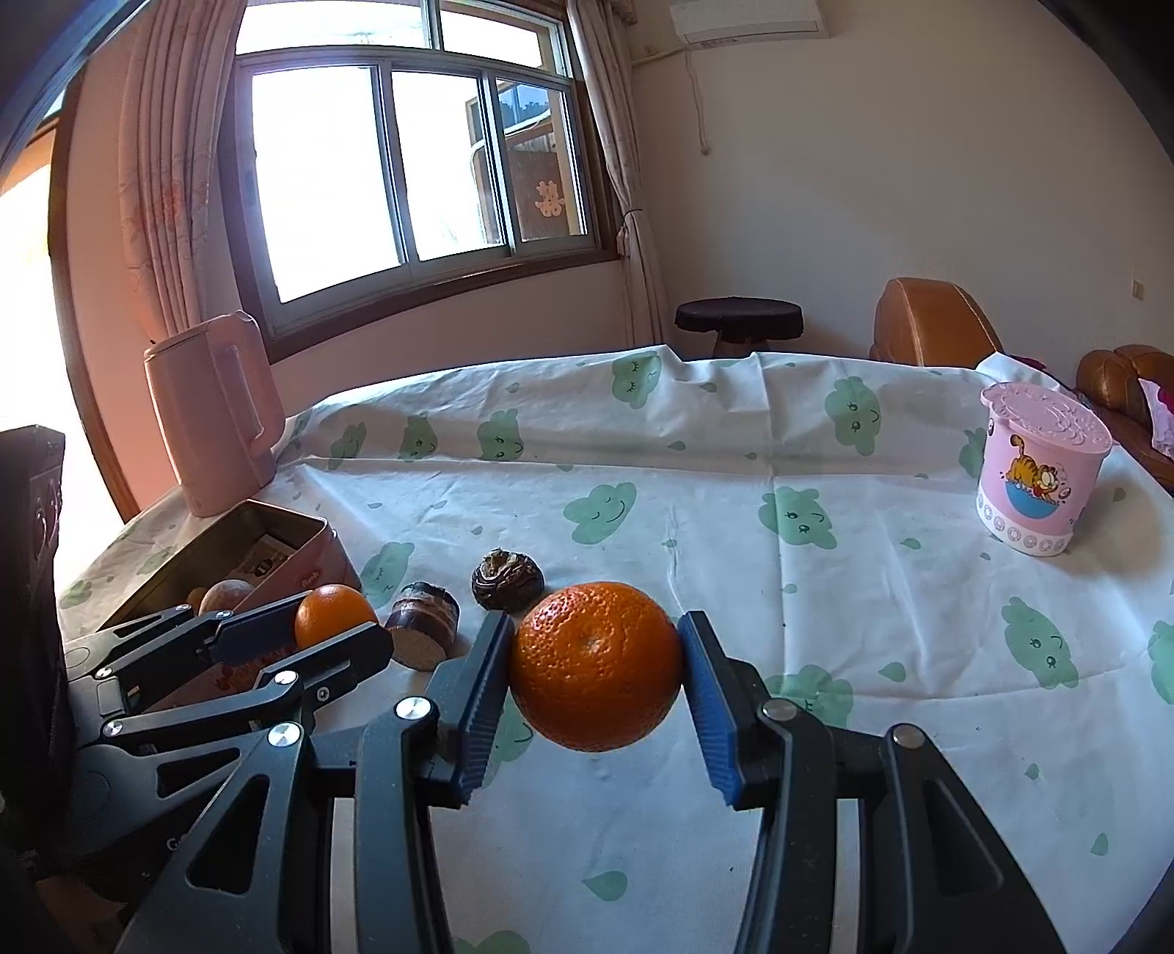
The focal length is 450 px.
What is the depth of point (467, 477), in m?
0.357
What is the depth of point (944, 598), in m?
0.177
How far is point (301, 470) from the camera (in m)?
0.420
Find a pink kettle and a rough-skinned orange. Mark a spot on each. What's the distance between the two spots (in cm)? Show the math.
Pink kettle: at (213, 392), depth ≈ 35.2 cm
Rough-skinned orange: at (596, 650), depth ≈ 10.0 cm
Gap across the image ≈ 44.5 cm
Depth gap = 35.2 − 10.0 = 25.2 cm
Straight-line distance = √(gap across the image² + depth gap²) = √(44.5² + 25.2²) = 51.1 cm
